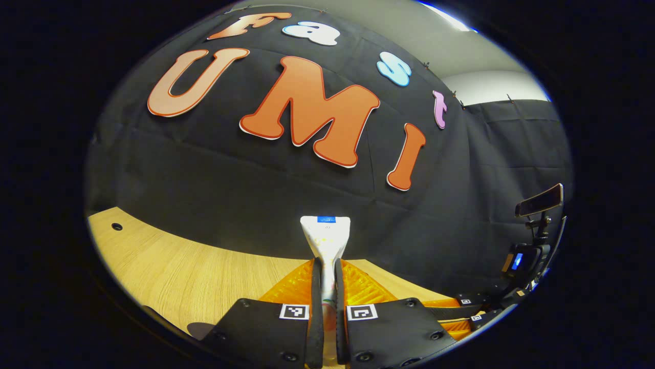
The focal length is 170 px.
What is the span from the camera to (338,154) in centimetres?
51.1

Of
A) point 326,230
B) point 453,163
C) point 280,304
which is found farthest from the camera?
point 453,163

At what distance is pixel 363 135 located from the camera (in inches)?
21.49

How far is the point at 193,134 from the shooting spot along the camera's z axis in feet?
1.039

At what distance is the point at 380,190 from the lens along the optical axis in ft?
2.088

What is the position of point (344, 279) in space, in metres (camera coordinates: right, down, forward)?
(0.011, 0.070, 0.095)

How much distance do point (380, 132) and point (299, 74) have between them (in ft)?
1.257

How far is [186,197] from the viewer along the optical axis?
344 mm

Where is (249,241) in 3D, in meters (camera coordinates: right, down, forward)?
(-0.252, 0.196, 0.459)

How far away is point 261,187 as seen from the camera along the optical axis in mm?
441

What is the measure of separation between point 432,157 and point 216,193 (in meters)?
0.981

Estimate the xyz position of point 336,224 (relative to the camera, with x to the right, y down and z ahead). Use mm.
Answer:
(8, 37, 143)

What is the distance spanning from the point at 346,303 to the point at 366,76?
741 mm

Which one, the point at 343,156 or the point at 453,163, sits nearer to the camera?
the point at 343,156

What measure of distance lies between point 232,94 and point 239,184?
11.94 inches

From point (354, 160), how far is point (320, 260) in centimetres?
46.7

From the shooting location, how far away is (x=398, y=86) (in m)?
0.582

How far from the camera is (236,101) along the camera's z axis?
1.139 ft

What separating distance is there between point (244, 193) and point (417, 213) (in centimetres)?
82.4

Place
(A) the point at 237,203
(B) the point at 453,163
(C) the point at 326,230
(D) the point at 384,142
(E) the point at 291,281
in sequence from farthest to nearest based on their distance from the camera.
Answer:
1. (B) the point at 453,163
2. (D) the point at 384,142
3. (A) the point at 237,203
4. (C) the point at 326,230
5. (E) the point at 291,281

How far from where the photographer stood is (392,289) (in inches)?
19.79

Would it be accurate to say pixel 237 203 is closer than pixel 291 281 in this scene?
No

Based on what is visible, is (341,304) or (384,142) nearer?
(341,304)
